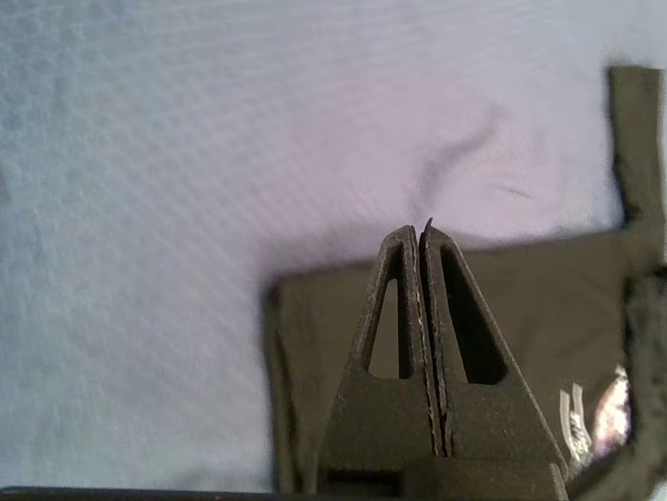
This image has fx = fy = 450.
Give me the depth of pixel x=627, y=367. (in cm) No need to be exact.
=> 46 cm
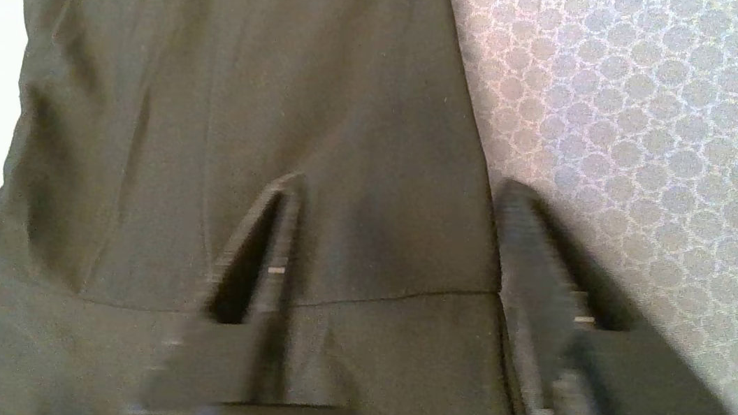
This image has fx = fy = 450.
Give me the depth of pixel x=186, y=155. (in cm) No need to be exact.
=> 16 cm
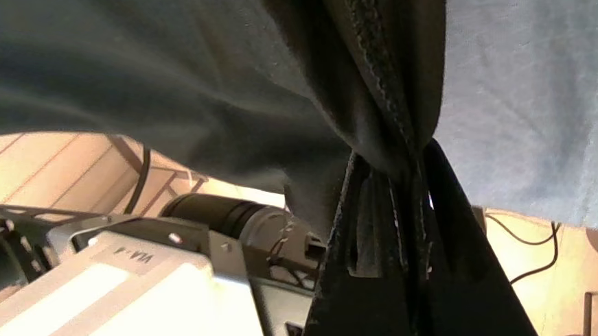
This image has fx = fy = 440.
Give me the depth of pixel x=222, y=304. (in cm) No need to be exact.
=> 39 cm
